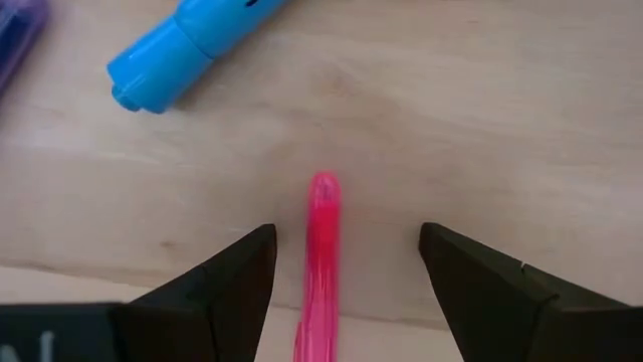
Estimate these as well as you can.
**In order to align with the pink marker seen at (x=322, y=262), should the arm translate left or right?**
Left.

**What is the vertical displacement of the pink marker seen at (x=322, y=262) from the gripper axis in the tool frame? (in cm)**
Down 0.5 centimeters.

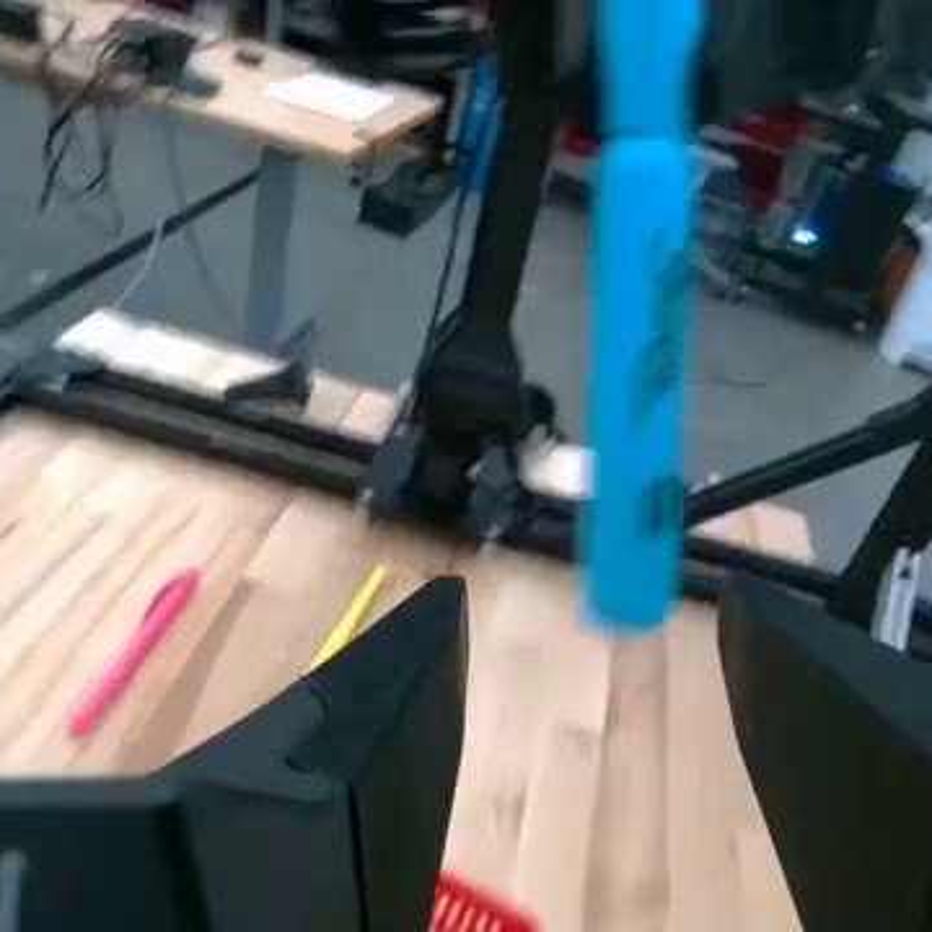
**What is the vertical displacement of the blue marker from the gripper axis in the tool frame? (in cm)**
Up 3.2 centimeters.

